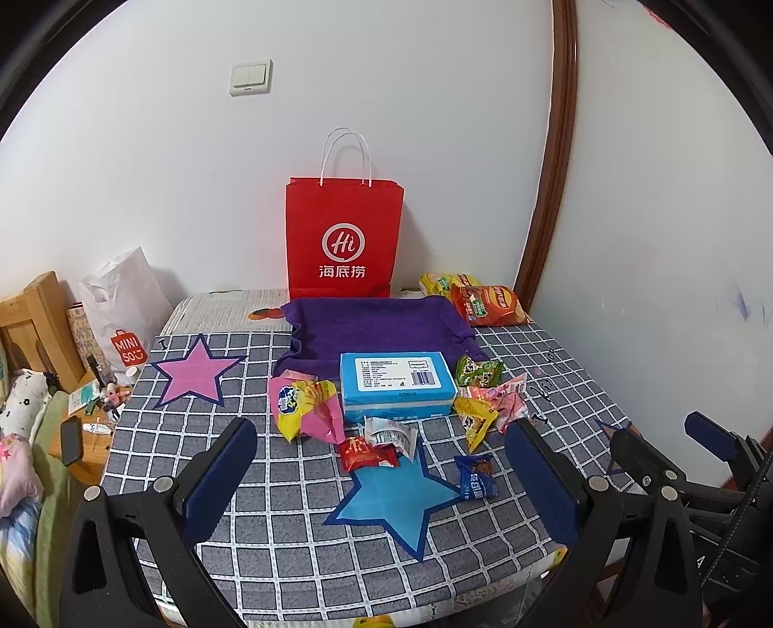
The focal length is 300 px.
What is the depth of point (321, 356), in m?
0.508
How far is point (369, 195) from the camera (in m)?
0.518
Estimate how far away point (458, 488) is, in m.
0.323
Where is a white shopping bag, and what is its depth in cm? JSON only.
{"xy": [127, 308], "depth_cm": 46.3}
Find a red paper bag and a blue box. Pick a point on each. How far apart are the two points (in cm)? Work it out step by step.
Red paper bag: pixel (342, 223), depth ≈ 54.2 cm
Blue box: pixel (411, 384), depth ≈ 39.6 cm
Offset in the image plane ≈ 30.7 cm
Depth offset = 54.2 - 39.6 = 14.6 cm
Straight-line distance = √(offset in the image plane² + depth offset²) = √(30.7² + 14.6²) = 34.0 cm
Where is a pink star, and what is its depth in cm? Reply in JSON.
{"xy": [194, 374], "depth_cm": 43.2}
